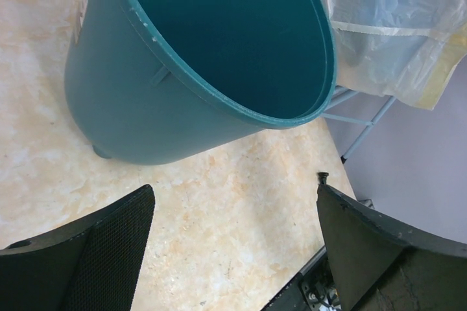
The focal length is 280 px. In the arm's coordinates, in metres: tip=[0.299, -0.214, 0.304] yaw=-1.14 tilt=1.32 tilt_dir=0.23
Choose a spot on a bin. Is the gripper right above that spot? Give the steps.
Bin: pixel (193, 72)
Going straight down, the gripper lands at: (97, 235)
Error right in the image ≈ -0.023 m (as if seen from straight overhead; perspective puts the point's pixel right of the landing spot)
Error up in the image ≈ 0.074 m
Image right, in the arm's axes = (cos(yaw), sin(yaw)) = (cos(-1.14), sin(-1.14)) = (0.418, -0.909)
Image up, in the arm's axes = (-sin(yaw), cos(yaw)) = (0.909, 0.418)
Move = error right × image right + error up × image up = -0.023 × (0.418, -0.909) + 0.074 × (0.909, 0.418) = (0.058, 0.052) m
Target = tip + move = (0.299, -0.214) + (0.058, 0.052) = (0.357, -0.162) m
Distance to move = √(0.058² + 0.052²) = 0.078 m
Lined up (within 0.02 m)? 0.078 ≥ 0.02, so no
